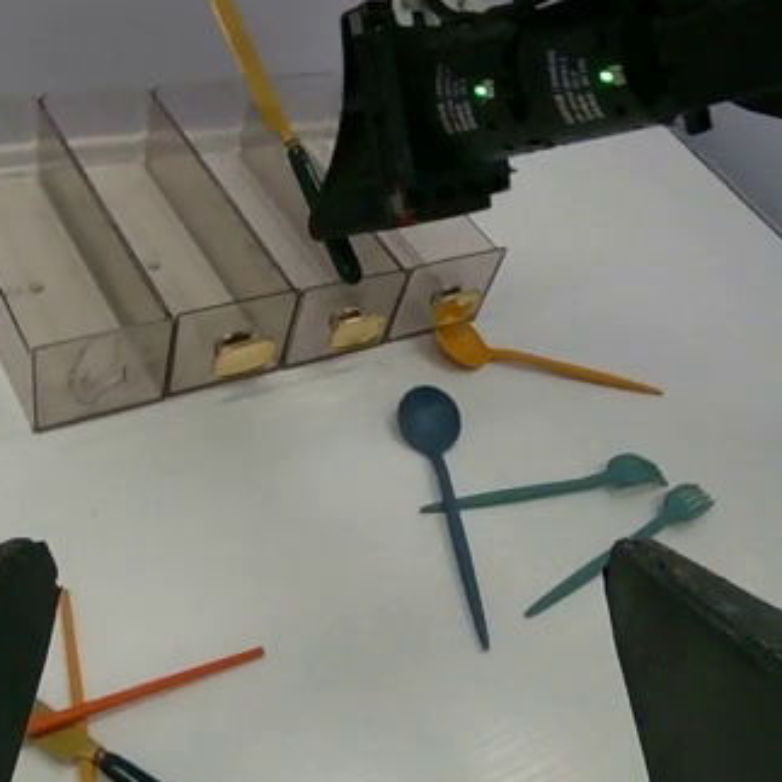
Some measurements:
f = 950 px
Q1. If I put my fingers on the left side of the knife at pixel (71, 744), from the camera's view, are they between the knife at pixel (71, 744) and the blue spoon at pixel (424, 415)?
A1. no

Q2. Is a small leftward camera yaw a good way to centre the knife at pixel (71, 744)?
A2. yes

